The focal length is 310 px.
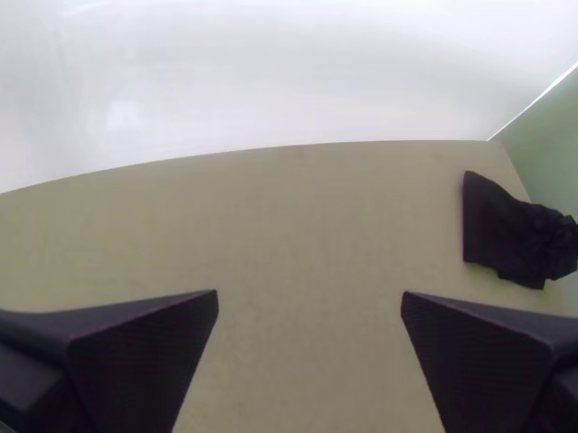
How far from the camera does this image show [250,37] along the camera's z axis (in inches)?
14.83

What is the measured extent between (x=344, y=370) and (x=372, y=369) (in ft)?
0.129

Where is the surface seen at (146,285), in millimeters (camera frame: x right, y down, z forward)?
(-159, 75, 316)

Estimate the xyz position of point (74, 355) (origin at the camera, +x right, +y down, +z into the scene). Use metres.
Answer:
(-0.039, 0.024, 0.042)

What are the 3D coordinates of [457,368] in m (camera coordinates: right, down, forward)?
(0.045, 0.041, 0.068)

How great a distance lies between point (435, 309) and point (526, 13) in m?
0.681

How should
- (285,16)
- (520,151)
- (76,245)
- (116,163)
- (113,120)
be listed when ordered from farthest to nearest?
(520,151), (116,163), (113,120), (285,16), (76,245)

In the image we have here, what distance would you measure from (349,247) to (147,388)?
36.7 centimetres

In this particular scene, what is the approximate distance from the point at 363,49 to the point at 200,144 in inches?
13.31

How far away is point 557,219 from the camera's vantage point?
0.513m

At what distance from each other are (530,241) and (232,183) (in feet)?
1.935

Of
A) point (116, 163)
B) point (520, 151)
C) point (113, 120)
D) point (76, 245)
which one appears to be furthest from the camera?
point (520, 151)

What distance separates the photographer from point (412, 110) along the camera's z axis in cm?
66.8

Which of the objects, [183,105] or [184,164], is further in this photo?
[183,105]

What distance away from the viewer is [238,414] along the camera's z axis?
11.25 inches

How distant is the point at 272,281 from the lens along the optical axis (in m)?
0.362

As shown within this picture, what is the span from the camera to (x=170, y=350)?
7.5 centimetres

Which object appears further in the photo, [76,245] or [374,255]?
[374,255]

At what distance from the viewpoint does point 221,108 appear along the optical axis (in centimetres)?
49.4

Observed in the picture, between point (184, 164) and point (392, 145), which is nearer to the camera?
point (184, 164)

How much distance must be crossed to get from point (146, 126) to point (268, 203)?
0.843 feet

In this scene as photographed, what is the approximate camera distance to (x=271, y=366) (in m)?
0.319

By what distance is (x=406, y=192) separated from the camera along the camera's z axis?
485mm
